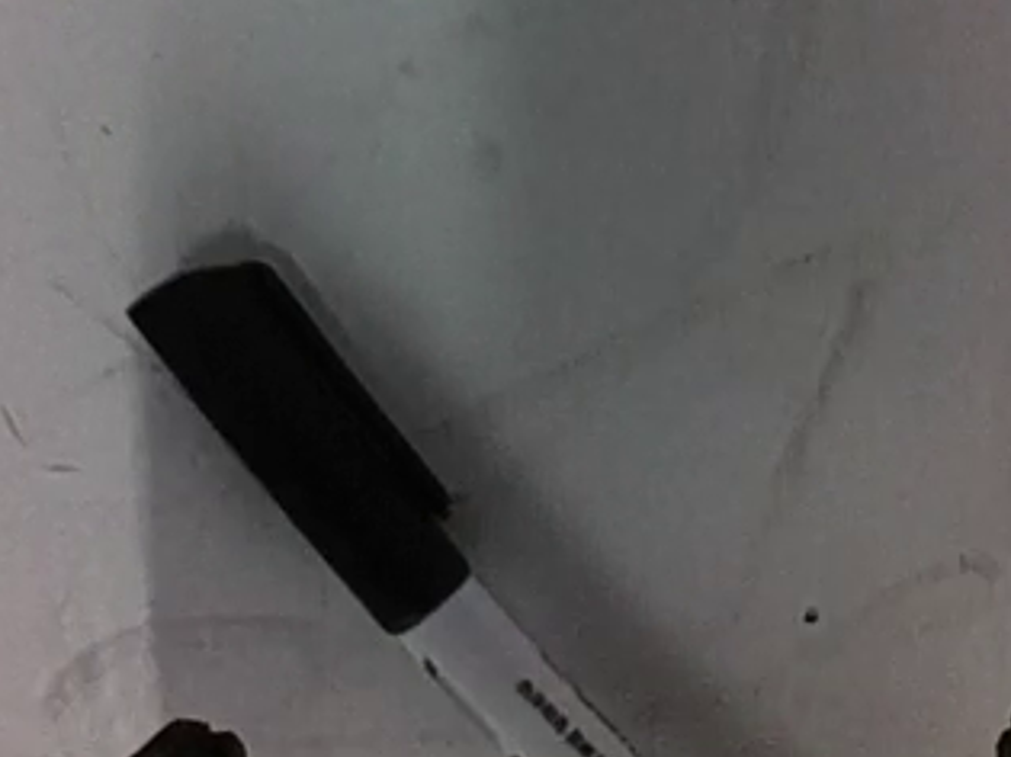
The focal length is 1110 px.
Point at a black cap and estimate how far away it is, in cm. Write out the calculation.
Pixel: (235, 338)
Edges: (256, 478), (368, 392)
Apparent size = √((368 − 256)² + (478 − 392)²) = 141 px
True size ≈ 1.5 cm
Depth = focal length × true size / apparent size = 1110 × 1.5 / 141 = 11.8 cm
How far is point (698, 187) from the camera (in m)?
0.110
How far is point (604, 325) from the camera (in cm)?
11.0
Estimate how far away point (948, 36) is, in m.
0.109
